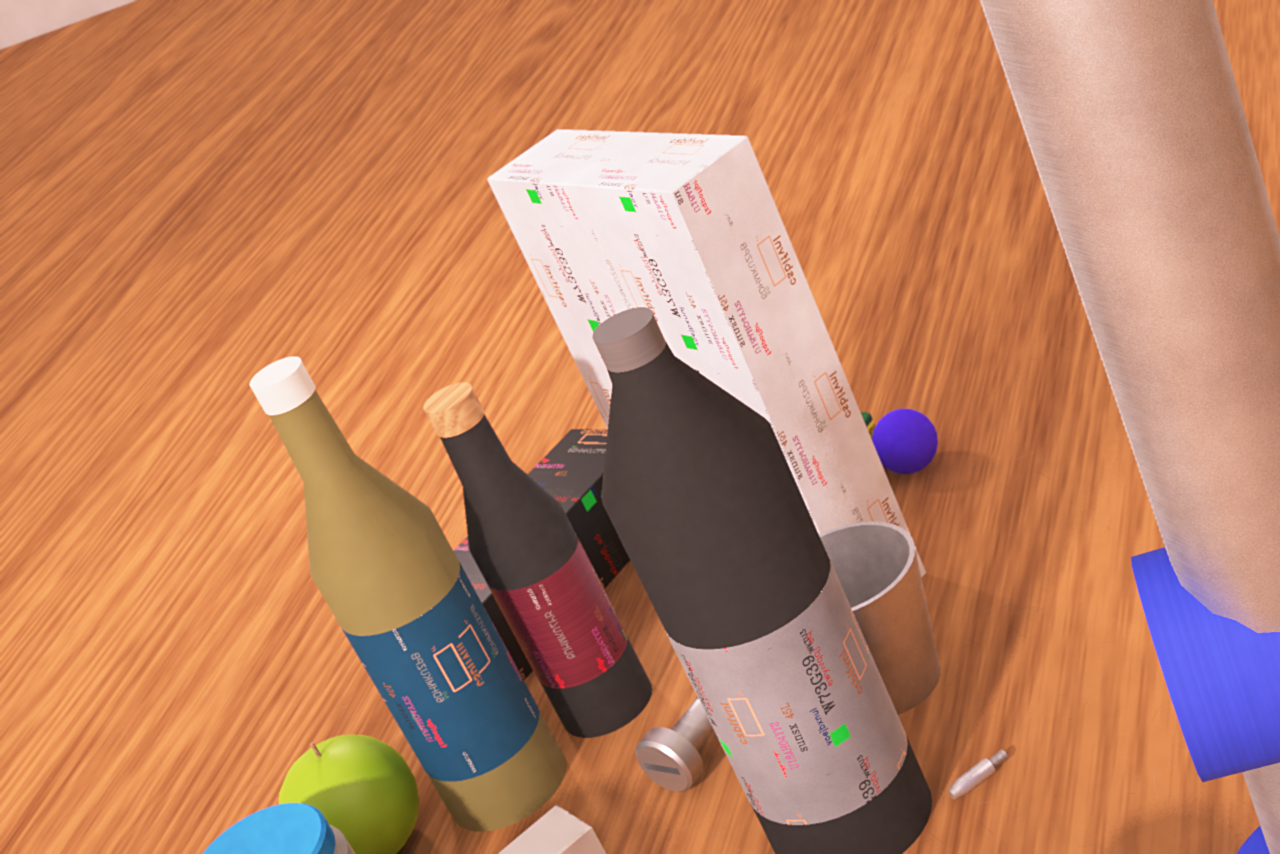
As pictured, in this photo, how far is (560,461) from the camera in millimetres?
1367

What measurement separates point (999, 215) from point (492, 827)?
69.4 centimetres

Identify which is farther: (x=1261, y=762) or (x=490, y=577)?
(x=490, y=577)

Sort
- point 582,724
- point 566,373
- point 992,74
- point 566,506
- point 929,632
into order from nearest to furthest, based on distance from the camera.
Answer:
point 929,632 < point 582,724 < point 566,506 < point 566,373 < point 992,74

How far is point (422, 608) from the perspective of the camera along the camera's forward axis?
1.083 meters

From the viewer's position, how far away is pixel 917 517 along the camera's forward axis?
1.252m

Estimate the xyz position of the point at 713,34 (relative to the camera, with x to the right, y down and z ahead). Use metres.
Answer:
(0.085, -0.454, 2.276)

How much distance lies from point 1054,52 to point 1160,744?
1.563 feet

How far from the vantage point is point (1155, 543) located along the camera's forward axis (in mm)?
1130

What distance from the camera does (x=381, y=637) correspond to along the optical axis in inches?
42.76

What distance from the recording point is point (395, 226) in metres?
2.148

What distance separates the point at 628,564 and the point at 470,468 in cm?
25.5

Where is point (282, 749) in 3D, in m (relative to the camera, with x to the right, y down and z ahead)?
(-0.240, 0.216, 1.321)

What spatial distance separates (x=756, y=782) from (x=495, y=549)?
230 mm

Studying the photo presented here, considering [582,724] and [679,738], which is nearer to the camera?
[679,738]

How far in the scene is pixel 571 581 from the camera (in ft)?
3.758

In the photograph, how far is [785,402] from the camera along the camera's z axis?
3.629 feet

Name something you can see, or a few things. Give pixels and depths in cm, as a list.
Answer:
- plug (976, 775): 101.3 cm
